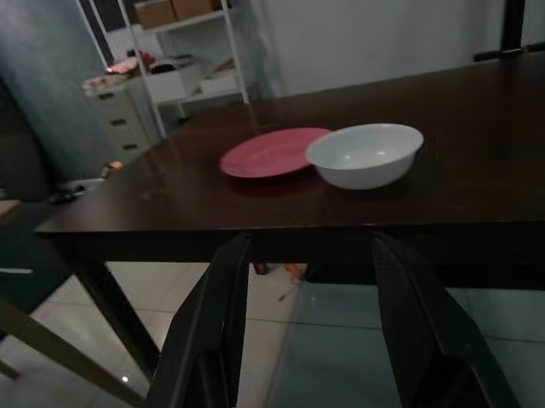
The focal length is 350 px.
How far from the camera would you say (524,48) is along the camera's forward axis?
0.838 metres

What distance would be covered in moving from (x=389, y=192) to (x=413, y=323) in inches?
13.96

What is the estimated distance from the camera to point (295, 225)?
1.318ft

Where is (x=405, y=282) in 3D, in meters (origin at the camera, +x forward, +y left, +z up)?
(0.081, -0.031, -0.018)

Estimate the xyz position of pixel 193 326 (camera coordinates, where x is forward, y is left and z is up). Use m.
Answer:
(0.069, 0.016, -0.024)

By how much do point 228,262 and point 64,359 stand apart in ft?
3.007

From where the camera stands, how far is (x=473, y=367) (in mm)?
61

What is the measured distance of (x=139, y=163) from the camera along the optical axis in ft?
2.588

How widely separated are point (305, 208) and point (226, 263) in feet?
1.136

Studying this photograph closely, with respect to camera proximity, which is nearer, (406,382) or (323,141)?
(406,382)

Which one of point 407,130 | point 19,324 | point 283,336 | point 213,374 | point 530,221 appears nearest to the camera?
point 213,374

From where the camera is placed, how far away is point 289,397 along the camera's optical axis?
1008 millimetres

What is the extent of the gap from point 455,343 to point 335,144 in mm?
441

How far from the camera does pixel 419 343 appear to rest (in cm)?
7.3

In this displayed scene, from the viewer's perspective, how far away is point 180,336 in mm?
68

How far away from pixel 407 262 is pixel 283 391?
1.091m

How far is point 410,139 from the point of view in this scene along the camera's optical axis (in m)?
0.436

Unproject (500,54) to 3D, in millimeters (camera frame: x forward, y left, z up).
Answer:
(857, -570, 373)

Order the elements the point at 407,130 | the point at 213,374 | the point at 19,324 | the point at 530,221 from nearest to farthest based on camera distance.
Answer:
the point at 213,374 < the point at 530,221 < the point at 407,130 < the point at 19,324

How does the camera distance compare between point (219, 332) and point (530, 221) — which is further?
point (530, 221)

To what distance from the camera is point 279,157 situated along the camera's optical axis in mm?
591

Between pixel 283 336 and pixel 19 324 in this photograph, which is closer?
pixel 19 324

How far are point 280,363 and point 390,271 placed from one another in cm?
116.0
